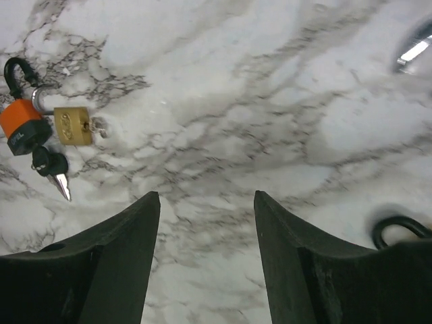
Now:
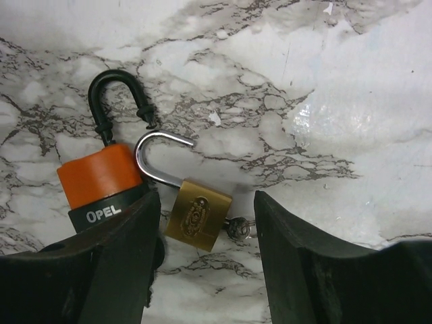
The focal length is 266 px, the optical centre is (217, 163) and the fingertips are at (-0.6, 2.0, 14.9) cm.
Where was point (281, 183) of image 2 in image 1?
[110, 102]
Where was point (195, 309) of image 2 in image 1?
[93, 198]
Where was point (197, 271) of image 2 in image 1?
[87, 172]
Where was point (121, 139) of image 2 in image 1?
[27, 97]
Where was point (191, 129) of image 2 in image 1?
[57, 81]
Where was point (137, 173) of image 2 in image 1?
[35, 113]
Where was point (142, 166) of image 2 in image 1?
[37, 109]
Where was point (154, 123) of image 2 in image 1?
[35, 83]
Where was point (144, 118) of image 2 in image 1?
[28, 81]
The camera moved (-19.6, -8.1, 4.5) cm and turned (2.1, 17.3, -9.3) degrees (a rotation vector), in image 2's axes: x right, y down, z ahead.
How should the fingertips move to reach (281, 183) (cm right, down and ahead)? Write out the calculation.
In image 1: (110, 102)
Lens distortion: small
With the camera's turn undone = (110, 102) rotated by (-2.1, -17.3, 9.3) degrees = (16, 75)
Shift in x = 16 − 281 = -265 px
Pixels from centre = 16 − 217 = -201 px
Depth = (focal length × move right − pixels from centre × move ahead) / shift = (266 × (-19.6) − (-201) × 4.5) / (-265) = (-5213.6 − (-904.5)) / (-265) = -4309.1 / (-265) = 16.3 cm
Right of the camera = (x − centre x) × depth / focal length = (281 − 217) × 16.3 / 266 = 3.9 cm
Down from the camera = (y − centre y) × depth / focal length = (183 − 163) × 16.3 / 266 = 1.2 cm
From the fingertips = (right, down, depth) − fingertips = (3.9, 1.2, 16.3) − (-0.6, 2.0, 14.9) = (4.5, -0.8, 1.4) cm
Between the fingers? maybe
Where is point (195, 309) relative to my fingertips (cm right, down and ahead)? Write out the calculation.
In image 1: (93, 198)
Lens distortion: small
With the camera's turn undone = (93, 198) rotated by (-2.1, -17.3, 9.3) degrees = (-32, 184)
Shift in x = -32 − 195 = -227 px
Pixels from centre = -32 − 217 = -249 px
Depth = (focal length × move right − pixels from centre × move ahead) / shift = (266 × (-19.6) − (-249) × 4.5) / (-227) = (-5213.6 − (-1120.5)) / (-227) = -4093.1 / (-227) = 18.0 cm
Right of the camera = (x − centre x) × depth / focal length = (195 − 217) × 18.0 / 266 = -1.5 cm
Down from the camera = (y − centre y) × depth / focal length = (309 − 163) × 18.0 / 266 = 9.9 cm
From the fingertips = (right, down, depth) − fingertips = (-1.5, 9.9, 18.0) − (-0.6, 2.0, 14.9) = (-0.9, 7.9, 3.1) cm
Between the fingers? no
